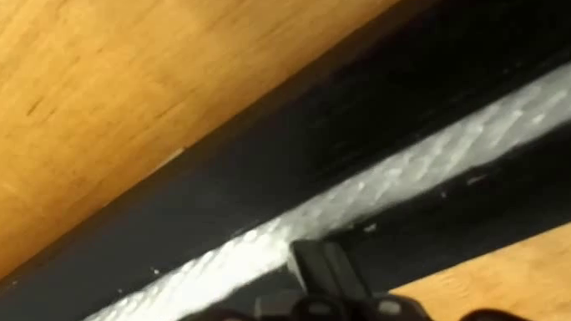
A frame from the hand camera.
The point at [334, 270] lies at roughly 0.15 metres from the camera.
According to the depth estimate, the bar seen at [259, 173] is 0.17 metres from the camera.
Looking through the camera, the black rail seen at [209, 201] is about 0.17 metres away.
